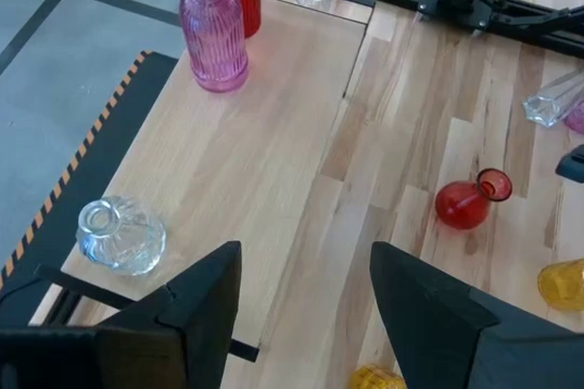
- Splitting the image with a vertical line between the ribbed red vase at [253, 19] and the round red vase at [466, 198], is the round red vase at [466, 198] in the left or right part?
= right
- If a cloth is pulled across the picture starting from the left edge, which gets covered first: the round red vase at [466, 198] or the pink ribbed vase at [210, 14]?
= the pink ribbed vase
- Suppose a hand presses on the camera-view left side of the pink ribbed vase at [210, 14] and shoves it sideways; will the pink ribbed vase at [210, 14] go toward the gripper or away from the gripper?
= toward the gripper
